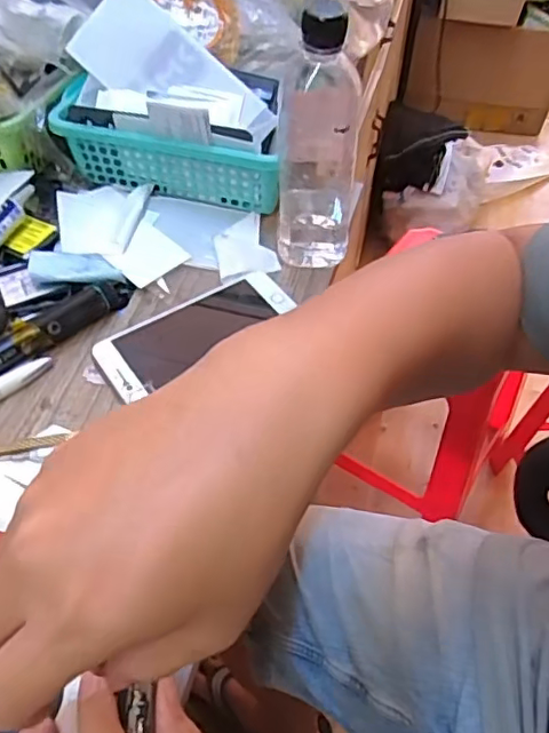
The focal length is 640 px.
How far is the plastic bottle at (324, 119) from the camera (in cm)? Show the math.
Edge pixels: (331, 0), (308, 269)
True size ≈ 20.7 cm
Size in pixels = √((331 - 308)² + (269 - 0)²) = 270 px
Depth = focal length · true size / size in pixels = 640 · 20.7 / 270 = 49.1 cm
